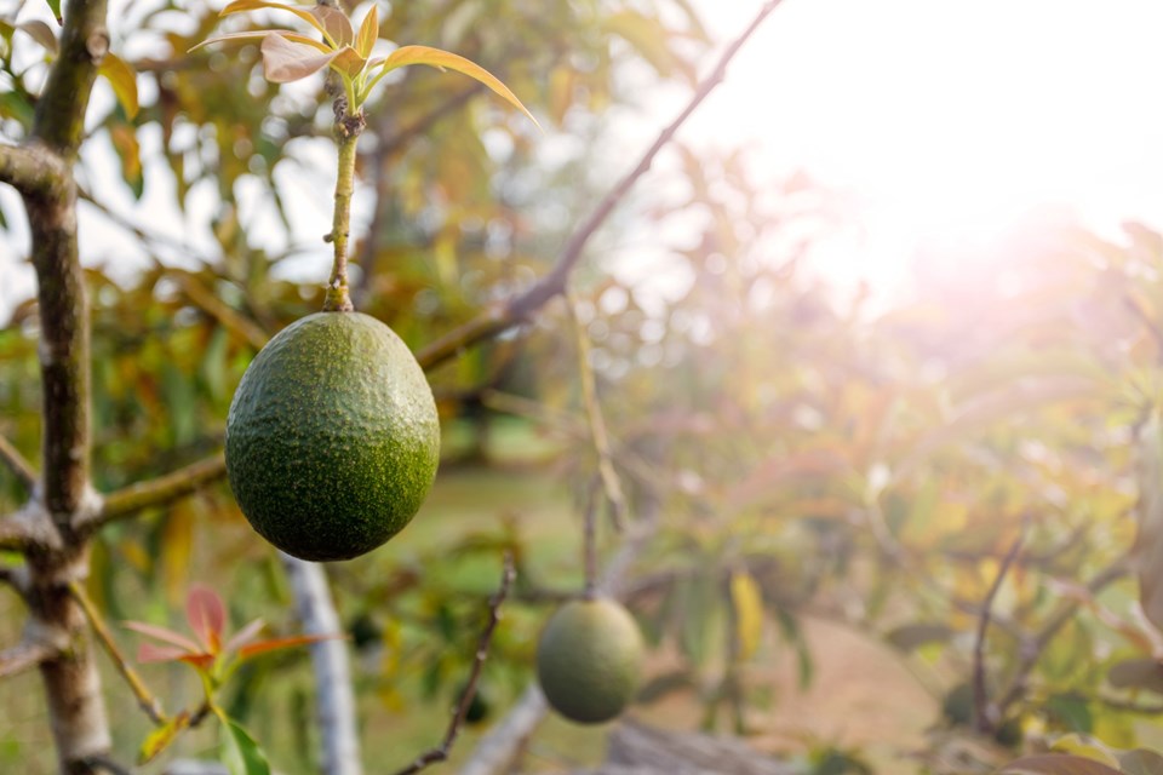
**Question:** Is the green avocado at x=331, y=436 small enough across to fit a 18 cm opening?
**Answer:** Yes

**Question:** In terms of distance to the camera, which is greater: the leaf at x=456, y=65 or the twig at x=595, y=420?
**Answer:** The twig

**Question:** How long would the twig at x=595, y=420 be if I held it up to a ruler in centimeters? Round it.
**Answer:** 20 cm

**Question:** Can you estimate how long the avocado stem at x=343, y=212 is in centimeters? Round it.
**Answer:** 8 cm

